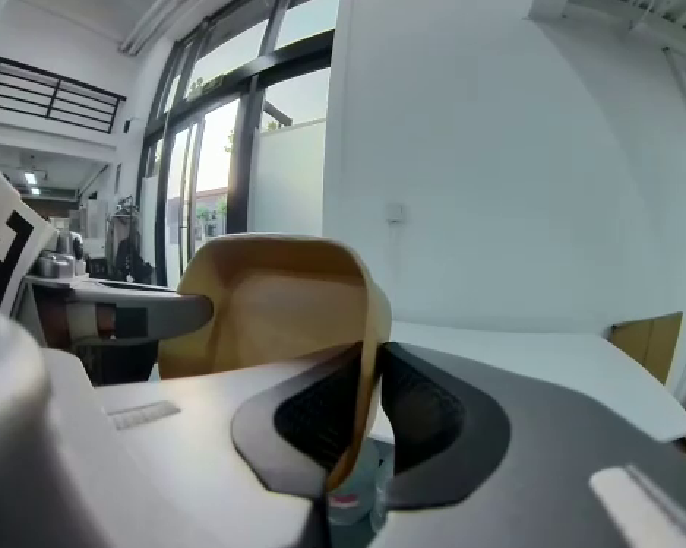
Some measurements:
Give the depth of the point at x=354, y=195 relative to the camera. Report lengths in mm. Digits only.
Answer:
1006
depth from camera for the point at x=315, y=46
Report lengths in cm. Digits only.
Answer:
117.2
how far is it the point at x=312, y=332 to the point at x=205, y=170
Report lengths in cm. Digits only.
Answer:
256.6
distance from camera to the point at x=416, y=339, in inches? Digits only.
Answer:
31.6
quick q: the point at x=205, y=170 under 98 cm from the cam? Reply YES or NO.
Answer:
NO
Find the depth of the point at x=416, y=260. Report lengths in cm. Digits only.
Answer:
93.4
